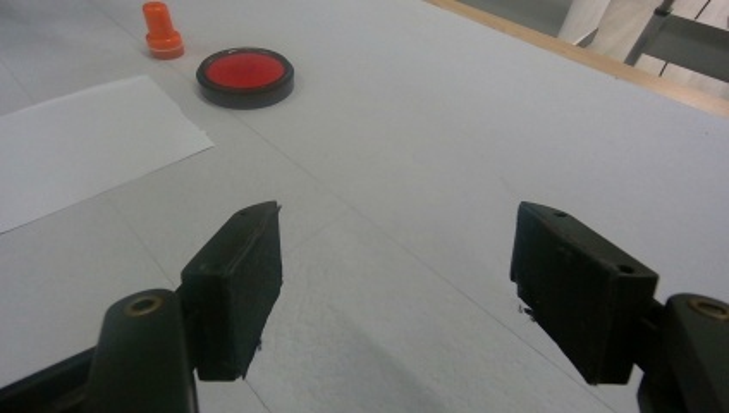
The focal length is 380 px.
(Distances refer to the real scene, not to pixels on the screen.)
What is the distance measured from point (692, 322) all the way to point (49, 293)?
0.687 feet

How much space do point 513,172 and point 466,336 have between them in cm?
11.9

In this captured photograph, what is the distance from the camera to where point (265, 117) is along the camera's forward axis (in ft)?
0.83

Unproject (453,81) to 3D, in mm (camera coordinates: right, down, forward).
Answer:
(74, -103, 309)

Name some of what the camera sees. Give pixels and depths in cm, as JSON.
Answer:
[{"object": "paper", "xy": [78, 143], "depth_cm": 22.1}, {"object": "stamp", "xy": [160, 30], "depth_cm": 28.5}]

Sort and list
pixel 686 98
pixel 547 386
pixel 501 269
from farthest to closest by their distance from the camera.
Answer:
1. pixel 686 98
2. pixel 501 269
3. pixel 547 386

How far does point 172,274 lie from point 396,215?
0.367 feet

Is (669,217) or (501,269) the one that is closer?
(501,269)

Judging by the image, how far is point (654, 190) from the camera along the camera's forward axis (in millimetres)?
234

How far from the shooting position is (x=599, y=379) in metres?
0.07

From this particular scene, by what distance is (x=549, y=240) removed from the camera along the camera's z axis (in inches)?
3.29

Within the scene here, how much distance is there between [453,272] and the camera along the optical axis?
17.9 cm

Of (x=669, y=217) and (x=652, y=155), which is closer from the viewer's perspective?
(x=669, y=217)

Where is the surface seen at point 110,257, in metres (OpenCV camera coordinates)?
(-0.116, 0.024, 0.170)

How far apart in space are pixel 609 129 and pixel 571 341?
0.26 meters

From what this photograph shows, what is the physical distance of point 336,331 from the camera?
0.15 metres

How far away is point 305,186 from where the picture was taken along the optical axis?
0.694 ft

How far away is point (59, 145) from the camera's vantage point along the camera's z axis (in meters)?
0.22
